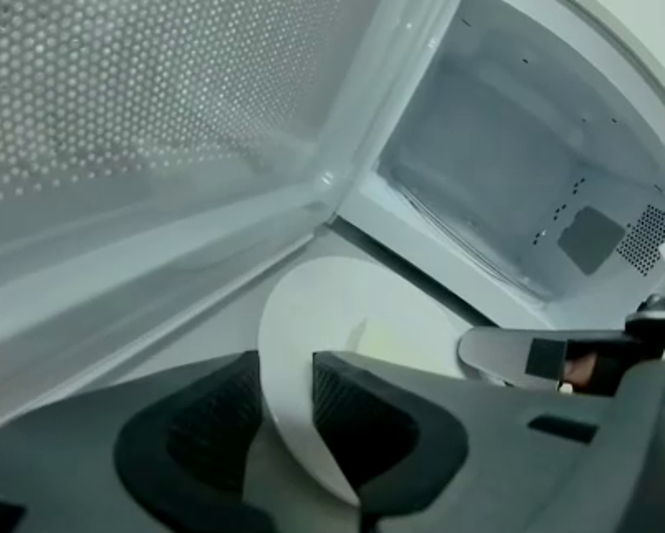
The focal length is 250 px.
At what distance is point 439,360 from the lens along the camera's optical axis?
160 mm

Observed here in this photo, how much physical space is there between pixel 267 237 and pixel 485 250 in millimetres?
238

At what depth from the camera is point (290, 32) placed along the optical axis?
0.059 m

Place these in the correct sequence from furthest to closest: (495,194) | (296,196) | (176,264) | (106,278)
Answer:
(495,194) > (296,196) > (176,264) > (106,278)

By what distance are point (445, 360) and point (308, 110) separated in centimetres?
16.9

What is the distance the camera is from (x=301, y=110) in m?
0.092

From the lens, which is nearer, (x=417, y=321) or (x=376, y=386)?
(x=376, y=386)

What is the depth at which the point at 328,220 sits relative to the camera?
208 mm

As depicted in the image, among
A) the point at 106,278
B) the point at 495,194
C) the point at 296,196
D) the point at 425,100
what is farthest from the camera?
the point at 495,194

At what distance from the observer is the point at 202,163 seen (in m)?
0.066

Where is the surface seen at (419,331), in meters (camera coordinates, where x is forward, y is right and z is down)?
(0.164, 0.058, 0.043)

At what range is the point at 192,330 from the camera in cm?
9.8

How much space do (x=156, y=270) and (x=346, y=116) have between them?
12.1cm

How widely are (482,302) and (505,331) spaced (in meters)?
0.078

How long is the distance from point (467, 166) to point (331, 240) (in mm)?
326

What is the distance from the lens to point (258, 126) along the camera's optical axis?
7.8 centimetres

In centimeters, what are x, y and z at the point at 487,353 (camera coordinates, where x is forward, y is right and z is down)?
(14.8, 9.8, 5.6)

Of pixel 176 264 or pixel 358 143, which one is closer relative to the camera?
pixel 176 264

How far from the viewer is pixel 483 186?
15.53 inches

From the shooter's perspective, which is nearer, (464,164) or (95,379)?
(95,379)

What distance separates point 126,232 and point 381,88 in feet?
0.485

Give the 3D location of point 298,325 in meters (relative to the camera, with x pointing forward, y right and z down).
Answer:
(0.127, -0.017, 0.030)

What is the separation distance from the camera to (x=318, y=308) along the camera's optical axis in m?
0.138
